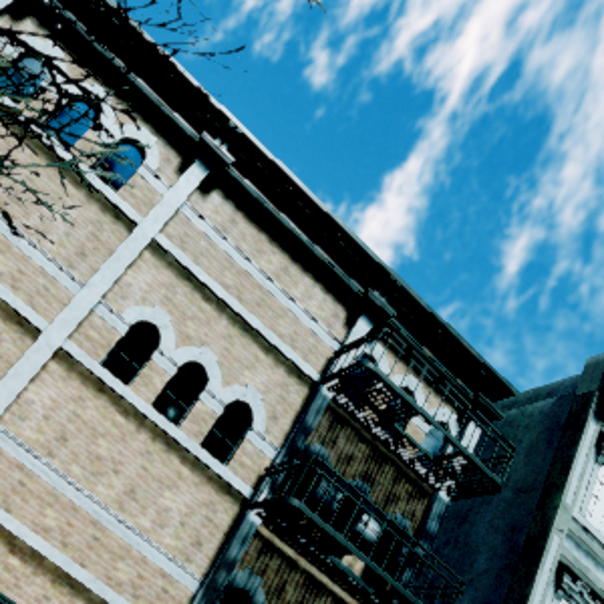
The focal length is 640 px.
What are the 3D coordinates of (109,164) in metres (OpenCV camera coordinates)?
(-3.22, -2.22, 10.88)

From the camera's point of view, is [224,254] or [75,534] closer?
[75,534]

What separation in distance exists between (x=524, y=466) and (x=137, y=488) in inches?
329

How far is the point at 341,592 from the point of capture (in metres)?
9.94

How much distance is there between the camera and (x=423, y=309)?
1295 centimetres

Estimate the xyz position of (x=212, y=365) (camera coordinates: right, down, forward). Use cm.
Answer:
(-146, 104, 1025)

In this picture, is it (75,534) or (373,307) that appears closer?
(75,534)

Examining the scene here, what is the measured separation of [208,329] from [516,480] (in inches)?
284

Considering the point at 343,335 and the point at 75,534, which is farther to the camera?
the point at 343,335

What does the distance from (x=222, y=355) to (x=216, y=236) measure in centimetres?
213

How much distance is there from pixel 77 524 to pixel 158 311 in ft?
11.7

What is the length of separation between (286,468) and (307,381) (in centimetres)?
218

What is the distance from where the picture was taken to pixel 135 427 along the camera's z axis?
9.11 meters

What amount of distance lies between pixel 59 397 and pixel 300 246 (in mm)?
5385

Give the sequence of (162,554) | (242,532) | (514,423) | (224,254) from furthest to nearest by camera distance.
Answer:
1. (514,423)
2. (224,254)
3. (242,532)
4. (162,554)

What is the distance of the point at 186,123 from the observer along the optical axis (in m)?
11.6

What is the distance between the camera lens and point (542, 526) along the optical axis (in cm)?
1172

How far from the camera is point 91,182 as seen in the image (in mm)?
10255

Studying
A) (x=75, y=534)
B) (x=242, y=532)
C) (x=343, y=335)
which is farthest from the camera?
(x=343, y=335)

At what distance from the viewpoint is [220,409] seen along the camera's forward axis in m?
10.0

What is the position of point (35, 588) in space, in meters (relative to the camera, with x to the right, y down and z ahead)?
(-3.44, 3.69, 7.43)

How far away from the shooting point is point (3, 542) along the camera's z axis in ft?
24.4

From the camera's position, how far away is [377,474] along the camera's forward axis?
37.0ft
